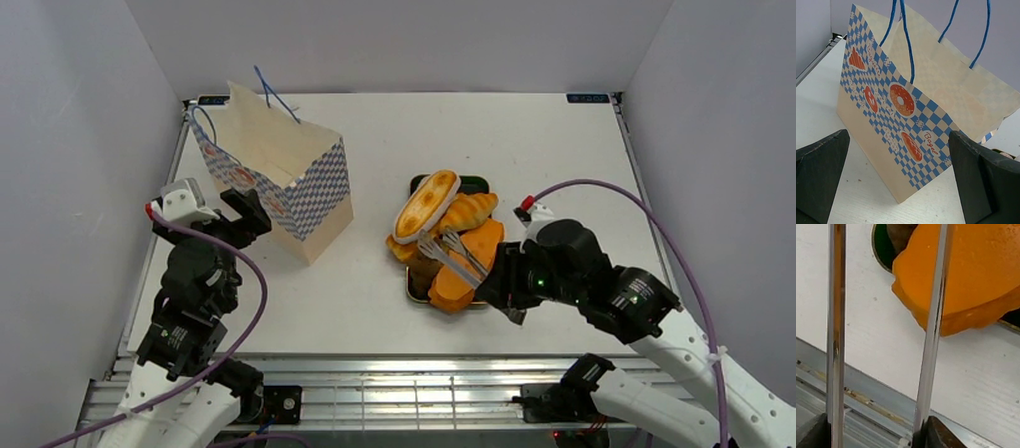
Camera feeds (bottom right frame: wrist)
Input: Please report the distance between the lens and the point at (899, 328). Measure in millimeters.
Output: Close to 341 mm.
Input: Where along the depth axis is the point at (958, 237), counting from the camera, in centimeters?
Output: It's 24.9 cm away.
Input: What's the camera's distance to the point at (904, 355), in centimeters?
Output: 34.0 cm.
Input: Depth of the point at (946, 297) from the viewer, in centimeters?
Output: 25.4 cm or so.
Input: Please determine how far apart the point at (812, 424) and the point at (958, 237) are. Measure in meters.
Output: Best guess: 0.167 m.
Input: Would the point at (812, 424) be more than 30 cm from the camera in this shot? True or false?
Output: false
